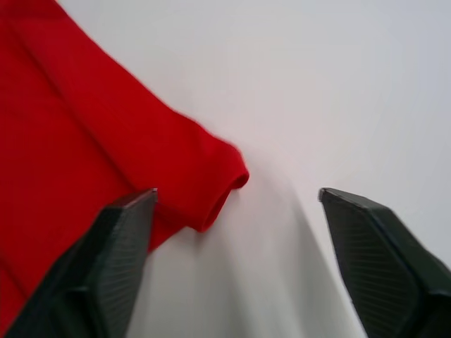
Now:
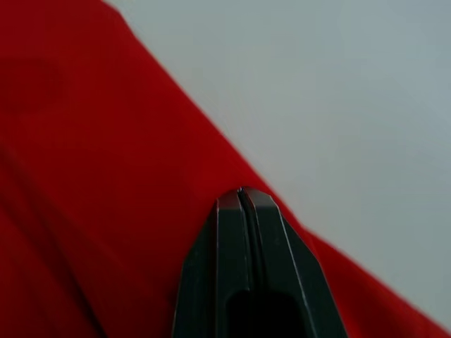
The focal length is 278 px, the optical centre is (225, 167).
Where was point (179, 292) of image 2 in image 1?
on the gripper
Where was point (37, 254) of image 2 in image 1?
out of view
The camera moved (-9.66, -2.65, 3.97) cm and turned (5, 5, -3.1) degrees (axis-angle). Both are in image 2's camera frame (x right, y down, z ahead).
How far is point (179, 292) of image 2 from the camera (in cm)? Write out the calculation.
In image 1: it moves with the camera, so can't triangulate
Estimated depth ≈ 5.7 cm
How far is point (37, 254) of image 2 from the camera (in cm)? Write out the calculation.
In image 1: out of view, so can't triangulate
Estimated depth ≈ 8.5 cm
